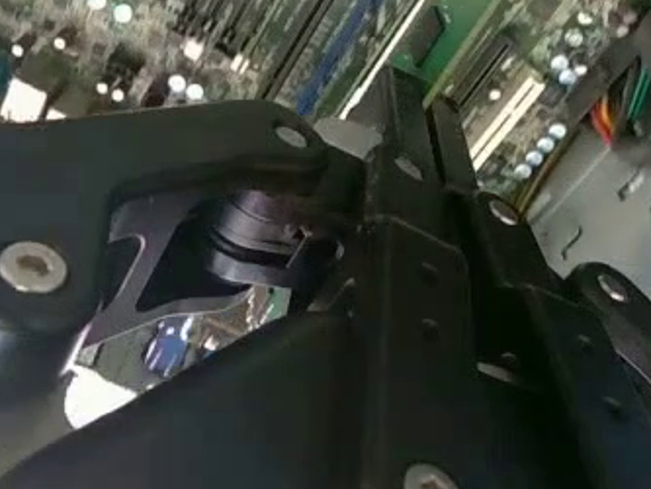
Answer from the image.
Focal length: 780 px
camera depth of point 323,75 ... 13.9 inches
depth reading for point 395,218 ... 4.2 inches
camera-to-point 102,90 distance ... 14.5 inches
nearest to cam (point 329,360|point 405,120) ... point 329,360
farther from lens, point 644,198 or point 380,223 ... point 644,198
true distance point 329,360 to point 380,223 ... 1.0 inches
